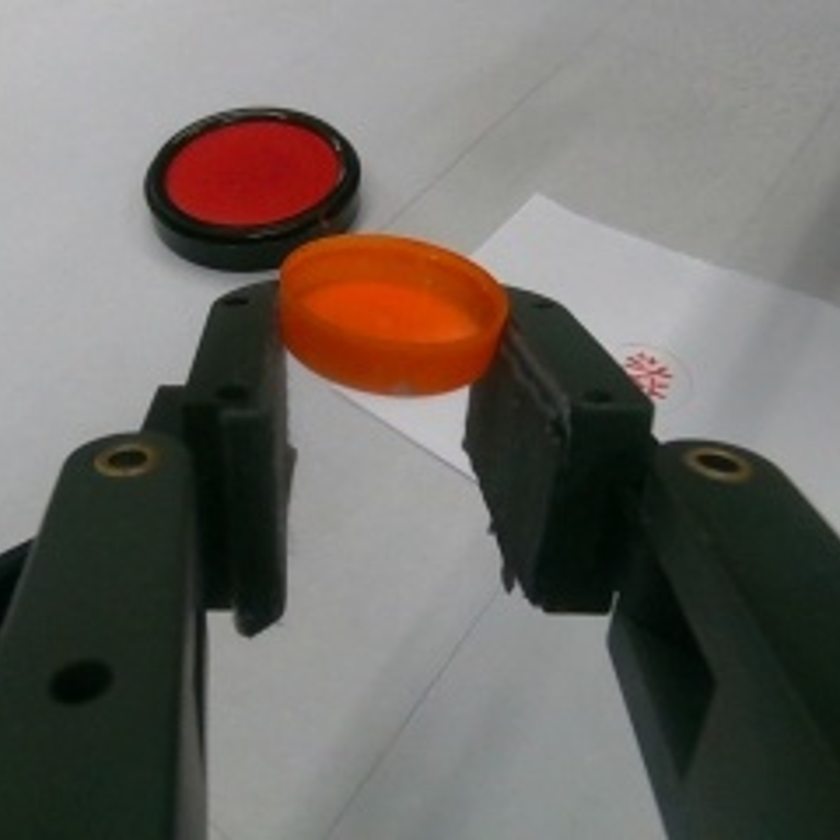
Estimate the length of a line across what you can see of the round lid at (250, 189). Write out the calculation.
Actual span ≈ 6.6 cm
Opposite edges: (145, 189), (355, 189)
Span in the image = 355 - 145 = 210 px
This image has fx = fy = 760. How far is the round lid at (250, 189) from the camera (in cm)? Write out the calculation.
Distance from the camera = focal length * actual span / span in the image = 760 * 6.6 / 210 = 23.9 cm
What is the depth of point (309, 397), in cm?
20.4
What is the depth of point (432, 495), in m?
0.185
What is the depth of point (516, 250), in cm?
23.4
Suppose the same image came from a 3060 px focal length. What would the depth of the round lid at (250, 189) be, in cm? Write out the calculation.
Distance from the camera = focal length * actual span / span in the image = 3060 * 6.6 / 210 = 96.2 cm
